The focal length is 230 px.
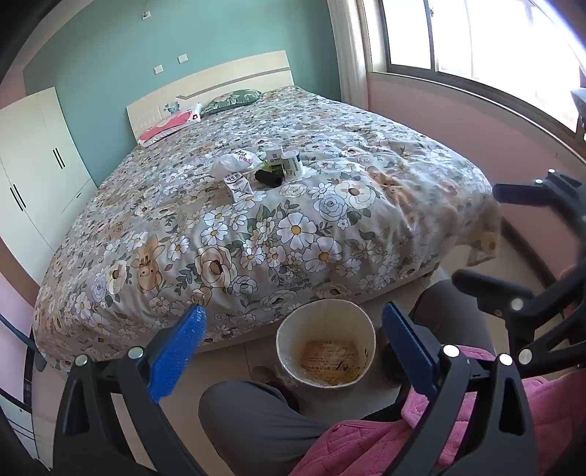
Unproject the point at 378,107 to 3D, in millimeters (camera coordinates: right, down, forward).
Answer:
(773, -1269, 1719)

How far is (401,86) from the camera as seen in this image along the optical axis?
4.263ft

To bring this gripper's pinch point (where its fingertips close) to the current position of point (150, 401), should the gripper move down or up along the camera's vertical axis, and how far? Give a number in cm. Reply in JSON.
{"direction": "down", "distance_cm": 1.7}

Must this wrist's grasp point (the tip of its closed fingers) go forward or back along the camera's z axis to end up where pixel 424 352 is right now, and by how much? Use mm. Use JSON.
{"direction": "back", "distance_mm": 57}

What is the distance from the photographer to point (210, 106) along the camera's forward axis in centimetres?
161.6

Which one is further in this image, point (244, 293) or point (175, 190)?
point (175, 190)

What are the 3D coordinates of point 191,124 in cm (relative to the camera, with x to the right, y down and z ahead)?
(-89.8, -102.7, 158.5)

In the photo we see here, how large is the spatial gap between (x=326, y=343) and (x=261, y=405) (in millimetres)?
489

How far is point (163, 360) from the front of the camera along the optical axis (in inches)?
2.79

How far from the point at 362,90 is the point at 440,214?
1.890m

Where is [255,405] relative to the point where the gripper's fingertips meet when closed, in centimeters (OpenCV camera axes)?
(-6.7, 23.4, 16.7)

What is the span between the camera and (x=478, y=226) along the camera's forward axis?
1.736 ft

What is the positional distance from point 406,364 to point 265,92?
2452 mm

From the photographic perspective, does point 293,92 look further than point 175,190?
Yes

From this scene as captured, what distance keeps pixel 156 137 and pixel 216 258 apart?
1.824 meters

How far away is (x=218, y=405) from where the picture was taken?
285mm

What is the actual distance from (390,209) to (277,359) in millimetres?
430

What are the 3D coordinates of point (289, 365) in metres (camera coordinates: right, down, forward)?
(-0.018, 0.317, 0.519)

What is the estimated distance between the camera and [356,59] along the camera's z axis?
4.856 feet

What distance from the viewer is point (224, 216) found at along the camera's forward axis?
486 millimetres

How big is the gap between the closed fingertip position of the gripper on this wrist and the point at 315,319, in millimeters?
546

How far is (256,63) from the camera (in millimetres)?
1700

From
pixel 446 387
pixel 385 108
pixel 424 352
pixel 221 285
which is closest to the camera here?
pixel 446 387

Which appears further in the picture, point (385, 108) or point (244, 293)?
point (385, 108)

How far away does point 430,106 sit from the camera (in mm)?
1145

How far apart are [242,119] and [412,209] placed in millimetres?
1241

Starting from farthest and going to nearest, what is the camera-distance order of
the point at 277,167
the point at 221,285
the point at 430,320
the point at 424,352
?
the point at 277,167
the point at 221,285
the point at 430,320
the point at 424,352
